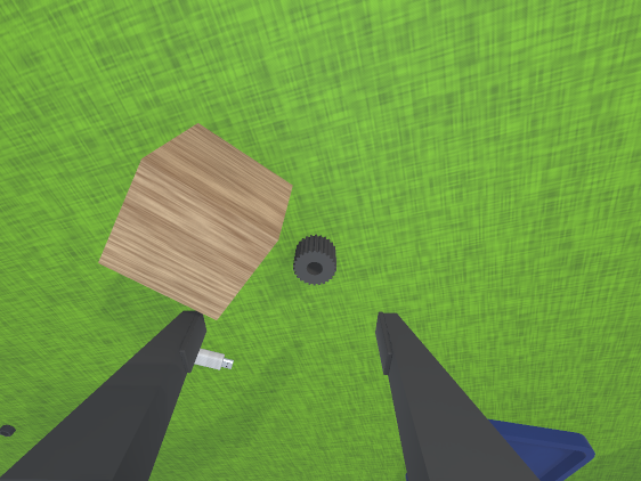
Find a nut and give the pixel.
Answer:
[7,430]

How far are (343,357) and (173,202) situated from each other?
6.24 inches

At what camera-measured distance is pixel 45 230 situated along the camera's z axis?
171 mm

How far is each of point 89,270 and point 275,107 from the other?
0.145 metres

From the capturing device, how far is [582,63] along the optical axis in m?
0.124

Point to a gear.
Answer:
[315,253]

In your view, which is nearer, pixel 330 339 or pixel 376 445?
pixel 330 339

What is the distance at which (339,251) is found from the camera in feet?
0.566

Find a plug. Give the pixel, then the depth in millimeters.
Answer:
(212, 359), 215 millimeters

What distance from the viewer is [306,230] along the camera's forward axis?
16.6cm

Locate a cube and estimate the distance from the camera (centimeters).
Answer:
(197,221), 10.9 centimeters

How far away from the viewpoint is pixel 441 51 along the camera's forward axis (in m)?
0.123

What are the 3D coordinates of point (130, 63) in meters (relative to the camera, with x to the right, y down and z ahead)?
(-0.076, -0.071, 0.127)

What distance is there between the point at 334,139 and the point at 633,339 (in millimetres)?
221

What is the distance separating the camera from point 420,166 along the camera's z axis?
147 mm

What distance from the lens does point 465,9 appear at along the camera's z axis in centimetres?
11.6

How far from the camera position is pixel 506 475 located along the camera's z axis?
8.4cm

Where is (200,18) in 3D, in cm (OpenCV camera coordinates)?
(-4.5, -8.2, 11.9)

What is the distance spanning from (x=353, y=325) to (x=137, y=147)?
15.1 centimetres
